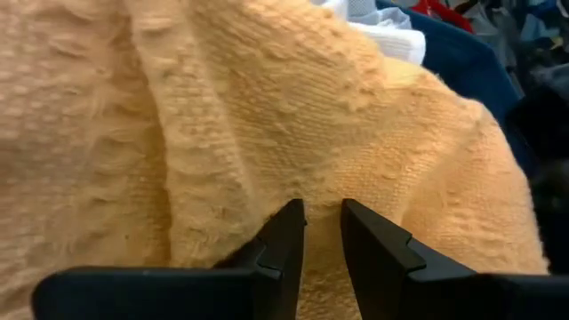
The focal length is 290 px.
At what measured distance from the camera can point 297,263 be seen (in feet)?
0.267

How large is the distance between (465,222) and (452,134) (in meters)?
0.039

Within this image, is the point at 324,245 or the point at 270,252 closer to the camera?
the point at 270,252

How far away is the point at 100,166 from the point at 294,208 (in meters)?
0.065

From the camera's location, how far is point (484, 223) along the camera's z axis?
0.124m

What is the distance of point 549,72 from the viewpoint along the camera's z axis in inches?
77.45

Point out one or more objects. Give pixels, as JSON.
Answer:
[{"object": "white cloth", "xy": [378, 25]}, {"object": "orange knitted towel", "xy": [267, 106]}]

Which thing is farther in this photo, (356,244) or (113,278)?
(356,244)

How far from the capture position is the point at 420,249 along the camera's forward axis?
0.217 ft

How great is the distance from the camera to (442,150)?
0.126 m

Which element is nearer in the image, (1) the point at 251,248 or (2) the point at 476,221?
(1) the point at 251,248

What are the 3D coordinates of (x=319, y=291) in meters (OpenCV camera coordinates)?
(0.013, 0.049, 0.111)

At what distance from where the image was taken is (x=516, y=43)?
2.060 meters

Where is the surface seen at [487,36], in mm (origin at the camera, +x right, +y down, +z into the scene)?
(1535, -976, 2176)

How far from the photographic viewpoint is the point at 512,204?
12.6 cm

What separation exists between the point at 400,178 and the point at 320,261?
4.9 centimetres

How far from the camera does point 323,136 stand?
0.111 metres

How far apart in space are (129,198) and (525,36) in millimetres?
2748
